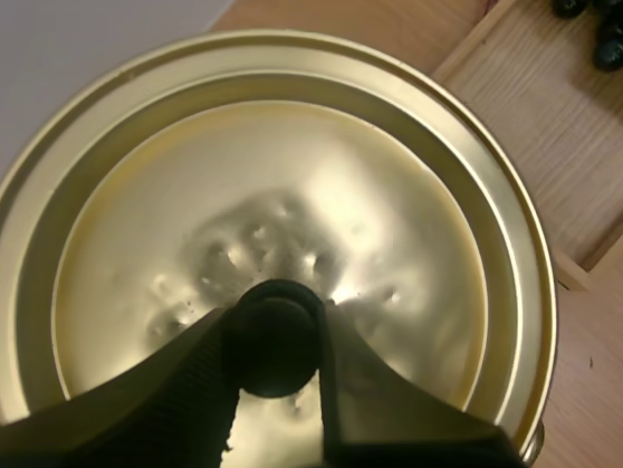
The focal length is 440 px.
### camera to the spot at (115, 356) distance pls
A) 0.28 m B) 0.15 m
B

### What depth would a depth sensor at the camera report for the spot at (79, 39)?
A) 0.47 m B) 0.28 m
B

### Looking at this photo, what's the depth of the spot at (305, 152)?
A) 0.55 m B) 0.08 m C) 0.15 m D) 0.29 m
C

### Which of the spot at (293, 110) and the spot at (559, 302) is the camera farther from?
A) the spot at (559, 302) B) the spot at (293, 110)
A

### Give me the depth of the spot at (389, 265).
A) 0.56 m B) 0.15 m C) 1.08 m D) 0.29 m
B

### What is the Euclidean distance between the spot at (389, 265) and the spot at (421, 371)?
A) 0.10 m B) 0.06 m C) 0.02 m D) 0.04 m
D

### How far off is the spot at (421, 371) from whoever took this picture?
A) 0.15 m B) 0.61 m C) 0.30 m
A

### What is the Euclidean distance between the spot at (305, 152) and the spot at (79, 39)?
A) 0.12 m B) 0.22 m
B

